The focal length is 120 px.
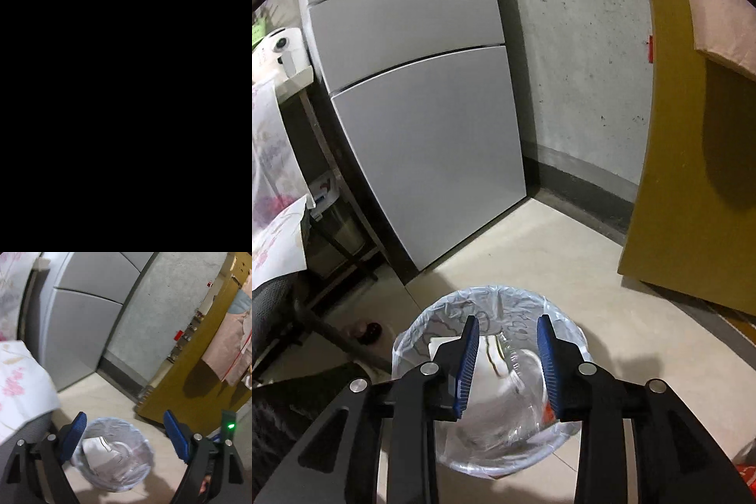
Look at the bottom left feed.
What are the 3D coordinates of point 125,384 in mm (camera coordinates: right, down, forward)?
(-7, 54, 1021)

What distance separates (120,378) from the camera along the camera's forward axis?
3.356 feet

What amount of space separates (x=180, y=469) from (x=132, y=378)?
830mm

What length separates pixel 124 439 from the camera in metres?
0.456

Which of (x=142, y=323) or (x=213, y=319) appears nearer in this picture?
(x=213, y=319)

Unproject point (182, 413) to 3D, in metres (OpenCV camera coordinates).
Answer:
(0.369, 0.226, 0.692)

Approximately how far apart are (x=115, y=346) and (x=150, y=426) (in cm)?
67.7

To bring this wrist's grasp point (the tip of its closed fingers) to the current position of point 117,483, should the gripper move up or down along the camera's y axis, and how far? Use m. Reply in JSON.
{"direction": "down", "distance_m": 0.293}

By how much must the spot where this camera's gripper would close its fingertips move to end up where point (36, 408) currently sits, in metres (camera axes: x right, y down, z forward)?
(-0.127, 0.002, 0.003)

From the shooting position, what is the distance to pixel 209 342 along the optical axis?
0.422 meters

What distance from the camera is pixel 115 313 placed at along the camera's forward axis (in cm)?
68.9

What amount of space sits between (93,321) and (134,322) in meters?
0.337

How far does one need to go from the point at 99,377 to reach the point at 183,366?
0.687m

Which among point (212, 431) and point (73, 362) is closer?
point (73, 362)

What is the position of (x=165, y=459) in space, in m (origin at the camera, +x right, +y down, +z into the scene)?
(0.269, 0.553, 0.643)

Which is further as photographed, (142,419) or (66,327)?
(142,419)

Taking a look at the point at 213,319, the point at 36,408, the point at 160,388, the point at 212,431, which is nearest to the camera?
the point at 36,408

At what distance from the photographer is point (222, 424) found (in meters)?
0.127

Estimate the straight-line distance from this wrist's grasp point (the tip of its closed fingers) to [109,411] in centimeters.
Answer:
69.0

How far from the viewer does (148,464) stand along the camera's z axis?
0.332 metres

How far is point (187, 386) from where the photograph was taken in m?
0.581

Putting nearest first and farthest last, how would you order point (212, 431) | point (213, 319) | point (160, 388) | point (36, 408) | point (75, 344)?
point (36, 408) → point (213, 319) → point (75, 344) → point (160, 388) → point (212, 431)

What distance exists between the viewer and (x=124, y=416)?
31.81 inches

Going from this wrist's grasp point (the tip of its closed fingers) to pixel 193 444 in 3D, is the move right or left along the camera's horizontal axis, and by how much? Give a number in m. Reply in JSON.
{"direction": "right", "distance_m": 0.050}

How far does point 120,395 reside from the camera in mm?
957

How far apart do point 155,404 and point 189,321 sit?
0.579 meters

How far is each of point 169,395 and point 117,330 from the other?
0.608m
